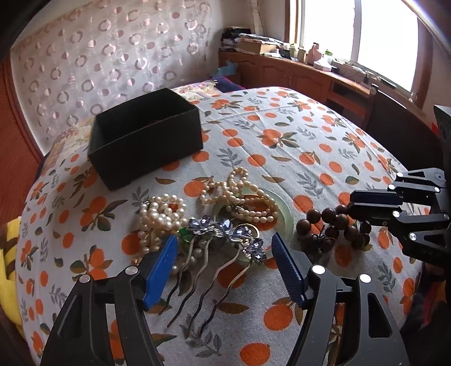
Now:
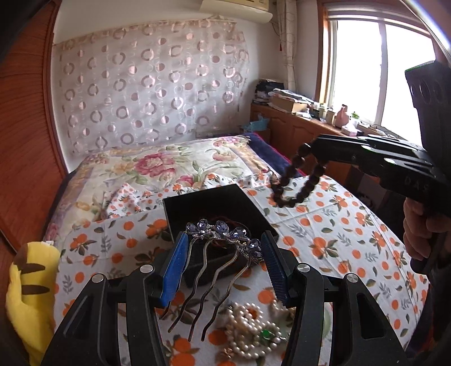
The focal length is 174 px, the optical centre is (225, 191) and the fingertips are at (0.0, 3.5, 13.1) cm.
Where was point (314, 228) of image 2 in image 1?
[265, 121]
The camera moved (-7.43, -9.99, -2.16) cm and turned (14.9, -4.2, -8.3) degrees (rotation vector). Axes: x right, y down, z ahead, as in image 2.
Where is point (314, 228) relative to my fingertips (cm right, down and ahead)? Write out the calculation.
Same point in image 1: (265, 121)
Lens distortion: too large to triangulate
Depth ≈ 29.1 cm
Right of the camera ≈ 16.9 cm
Down from the camera ≈ 6.9 cm
Offset = (right, down, depth) - fingertips = (16.9, 6.9, 29.1) - (0.0, 3.5, 13.1) = (16.9, 3.4, 16.0) cm
Between the fingers? no
